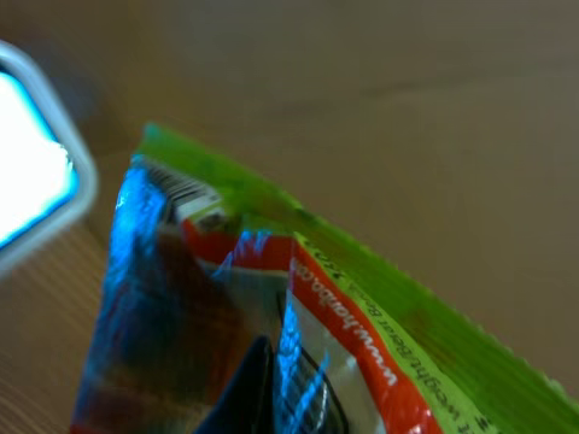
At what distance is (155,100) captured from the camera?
24.1 cm

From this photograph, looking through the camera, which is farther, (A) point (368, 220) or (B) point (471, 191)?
(A) point (368, 220)

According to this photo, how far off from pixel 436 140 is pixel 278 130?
0.10 meters

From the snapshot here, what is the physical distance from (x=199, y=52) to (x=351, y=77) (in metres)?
0.09

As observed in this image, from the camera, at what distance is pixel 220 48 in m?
0.21

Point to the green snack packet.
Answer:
(380, 326)

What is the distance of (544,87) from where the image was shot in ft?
0.68

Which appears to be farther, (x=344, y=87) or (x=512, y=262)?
(x=512, y=262)

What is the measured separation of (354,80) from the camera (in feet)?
0.71

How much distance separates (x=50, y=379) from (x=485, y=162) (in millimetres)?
310

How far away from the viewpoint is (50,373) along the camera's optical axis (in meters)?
0.25

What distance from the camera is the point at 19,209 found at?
0.17 meters

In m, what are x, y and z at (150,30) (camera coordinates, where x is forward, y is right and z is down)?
(0.214, -0.078, -0.104)

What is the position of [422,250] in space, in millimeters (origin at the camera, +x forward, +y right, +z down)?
(289, 97, 24)

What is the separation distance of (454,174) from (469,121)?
0.04 metres

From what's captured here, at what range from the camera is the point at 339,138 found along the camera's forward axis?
24.1 cm

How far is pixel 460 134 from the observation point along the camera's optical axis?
0.23m

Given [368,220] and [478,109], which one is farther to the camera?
[368,220]
